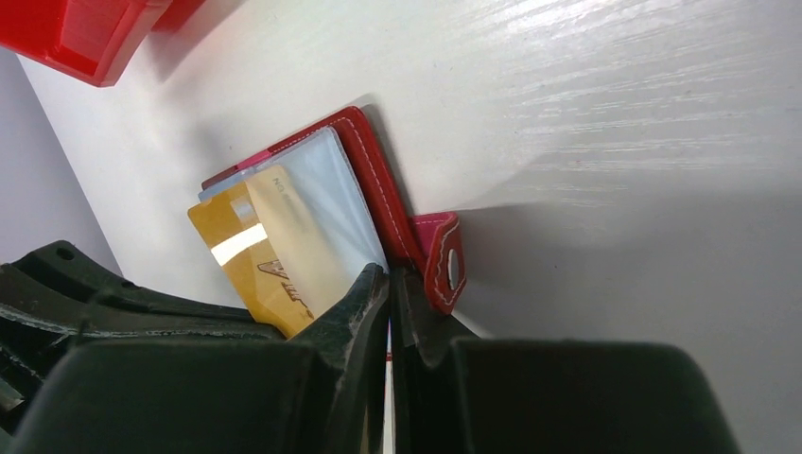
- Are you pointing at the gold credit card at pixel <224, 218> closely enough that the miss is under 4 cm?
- No
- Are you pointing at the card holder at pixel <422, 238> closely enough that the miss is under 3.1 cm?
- Yes
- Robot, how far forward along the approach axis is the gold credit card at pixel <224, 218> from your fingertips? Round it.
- Roughly 3 cm
